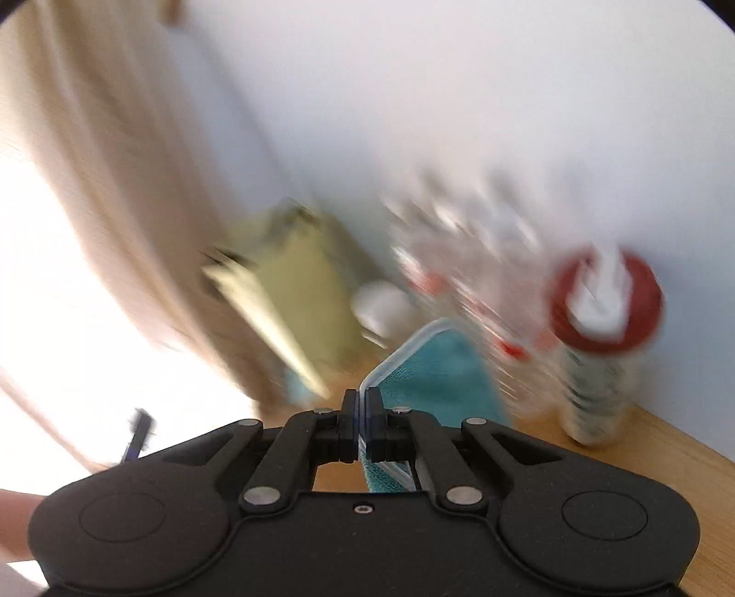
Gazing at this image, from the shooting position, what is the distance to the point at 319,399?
547 mm

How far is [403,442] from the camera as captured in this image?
95 millimetres

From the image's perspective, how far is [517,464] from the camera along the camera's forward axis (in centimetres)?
6.4

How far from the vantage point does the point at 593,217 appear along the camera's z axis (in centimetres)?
23.5

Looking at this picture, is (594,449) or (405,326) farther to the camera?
(405,326)

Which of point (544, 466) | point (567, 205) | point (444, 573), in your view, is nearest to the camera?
point (444, 573)

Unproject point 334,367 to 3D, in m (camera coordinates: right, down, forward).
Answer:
(-0.043, 0.085, 0.578)

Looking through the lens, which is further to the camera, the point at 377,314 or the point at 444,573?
the point at 377,314

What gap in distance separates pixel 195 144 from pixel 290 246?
35.7 centimetres

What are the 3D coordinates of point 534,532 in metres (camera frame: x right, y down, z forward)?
(0.030, 0.036, 0.043)

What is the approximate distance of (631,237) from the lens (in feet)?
0.683

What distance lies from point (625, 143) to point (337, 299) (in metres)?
0.470

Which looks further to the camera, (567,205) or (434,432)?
(567,205)

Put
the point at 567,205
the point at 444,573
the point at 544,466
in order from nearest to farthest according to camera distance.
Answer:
1. the point at 444,573
2. the point at 544,466
3. the point at 567,205

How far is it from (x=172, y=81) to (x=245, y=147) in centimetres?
23.9

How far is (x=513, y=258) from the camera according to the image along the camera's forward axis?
307mm

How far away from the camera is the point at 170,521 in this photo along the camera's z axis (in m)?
0.044

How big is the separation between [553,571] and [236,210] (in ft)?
2.439

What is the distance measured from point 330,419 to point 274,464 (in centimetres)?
3.6

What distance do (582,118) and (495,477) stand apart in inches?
10.39

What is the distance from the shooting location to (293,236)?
497mm

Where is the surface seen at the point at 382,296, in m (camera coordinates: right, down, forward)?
(0.034, -0.031, 0.495)

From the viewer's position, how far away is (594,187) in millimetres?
215
